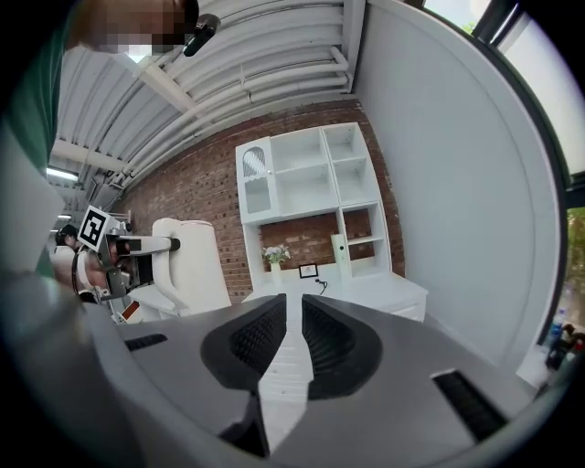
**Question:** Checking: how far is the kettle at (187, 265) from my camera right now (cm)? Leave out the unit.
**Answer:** 24.9

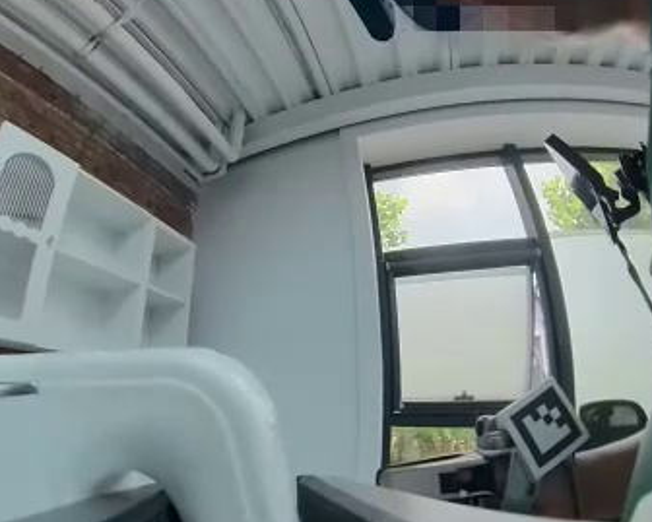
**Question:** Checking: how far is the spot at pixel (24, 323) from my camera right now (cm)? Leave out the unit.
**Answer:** 52.7

